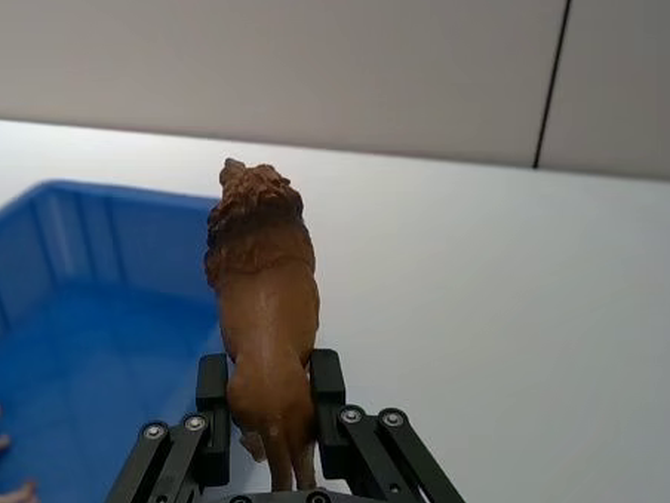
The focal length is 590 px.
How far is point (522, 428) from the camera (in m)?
0.28
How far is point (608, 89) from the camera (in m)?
0.47
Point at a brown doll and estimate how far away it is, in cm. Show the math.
Pixel: (260, 258)
Edges: (220, 328), (318, 318)
Size in the image = sqrt((318 - 220)^2 + (328 - 318)^2) = 99 px
Actual size ≈ 2.7 cm
Distance = focal length * actual size / size in the image = 590 * 2.7 / 99 = 16.1 cm
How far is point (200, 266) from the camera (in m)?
0.36
